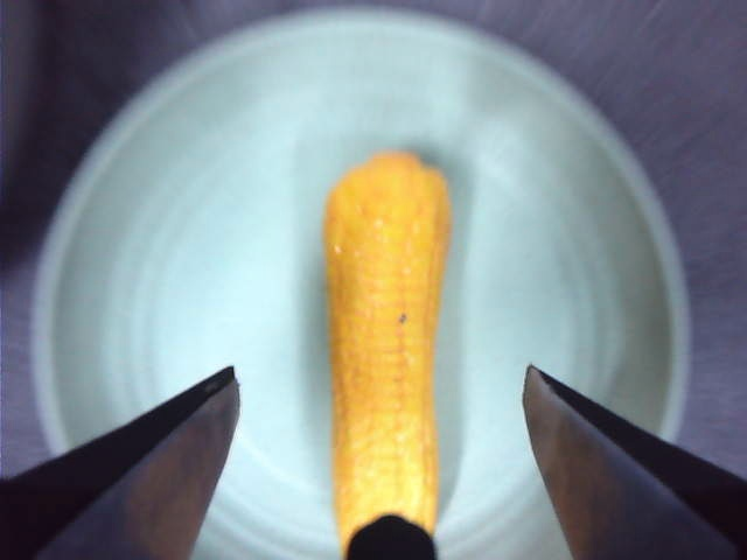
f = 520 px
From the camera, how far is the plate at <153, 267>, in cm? 18.8
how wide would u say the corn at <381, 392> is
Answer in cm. 3.2
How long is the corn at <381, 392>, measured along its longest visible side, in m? 0.108
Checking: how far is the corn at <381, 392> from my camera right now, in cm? 15.5
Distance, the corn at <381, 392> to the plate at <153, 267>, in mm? 95
